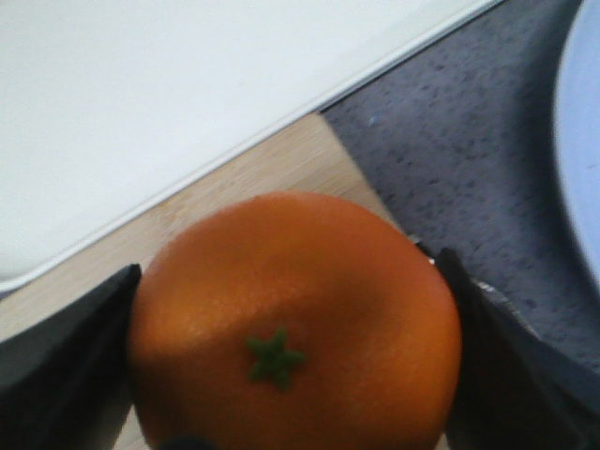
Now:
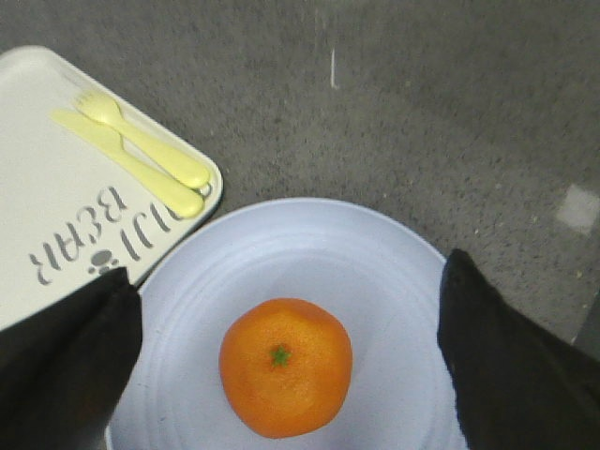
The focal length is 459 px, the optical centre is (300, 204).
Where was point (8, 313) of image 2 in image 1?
out of view
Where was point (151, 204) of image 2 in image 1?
out of view
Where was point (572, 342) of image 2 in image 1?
out of view
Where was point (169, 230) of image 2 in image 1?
out of view
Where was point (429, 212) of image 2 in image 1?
out of view
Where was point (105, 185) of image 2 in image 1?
out of view
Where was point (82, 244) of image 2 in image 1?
out of view
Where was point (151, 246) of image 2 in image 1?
out of view
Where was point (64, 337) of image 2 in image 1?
on the gripper
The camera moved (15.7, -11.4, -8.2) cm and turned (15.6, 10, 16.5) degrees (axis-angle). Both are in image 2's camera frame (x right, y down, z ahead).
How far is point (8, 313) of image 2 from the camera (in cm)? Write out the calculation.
Match in image 1: out of view, so can't triangulate
Depth by eye ≈ 31.1 cm
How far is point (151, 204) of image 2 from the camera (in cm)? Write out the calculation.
Match in image 1: out of view, so can't triangulate
Depth by eye ≈ 35.4 cm
